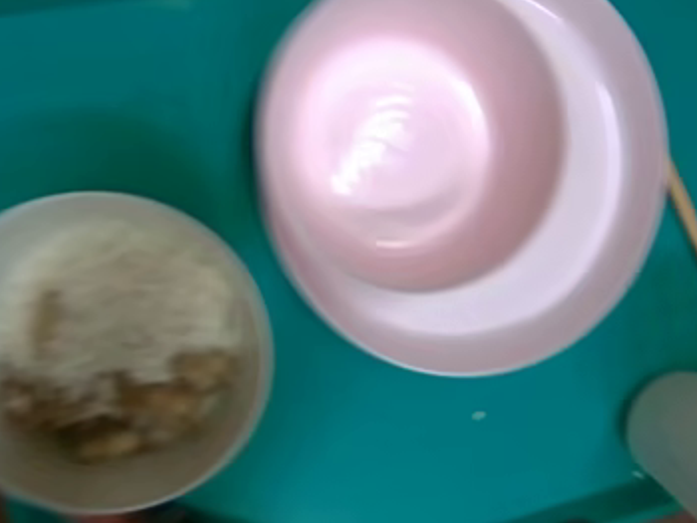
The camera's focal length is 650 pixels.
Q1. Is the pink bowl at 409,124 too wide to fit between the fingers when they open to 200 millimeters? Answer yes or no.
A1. no

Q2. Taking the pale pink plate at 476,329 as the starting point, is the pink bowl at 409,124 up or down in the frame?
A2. up

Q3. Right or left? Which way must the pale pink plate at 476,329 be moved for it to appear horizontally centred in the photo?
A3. left

